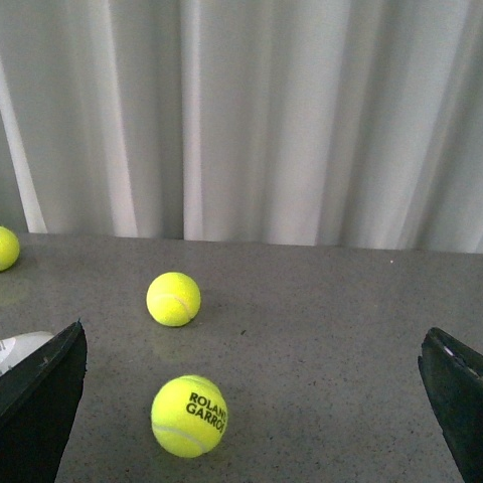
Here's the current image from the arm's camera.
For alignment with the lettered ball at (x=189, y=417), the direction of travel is left.
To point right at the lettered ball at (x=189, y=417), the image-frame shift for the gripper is down.
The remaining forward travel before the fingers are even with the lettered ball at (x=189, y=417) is 13.2 centimetres.
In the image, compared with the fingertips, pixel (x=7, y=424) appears lower.
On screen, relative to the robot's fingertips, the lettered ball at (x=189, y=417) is lower.
